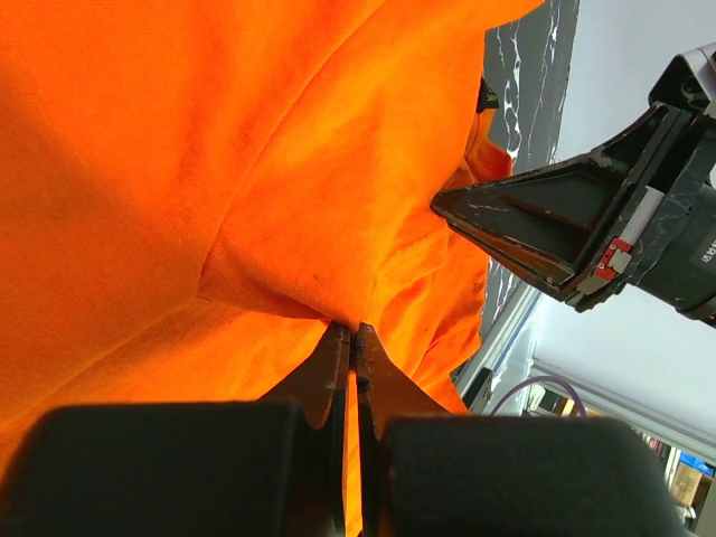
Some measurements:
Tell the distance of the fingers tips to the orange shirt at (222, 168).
68 mm

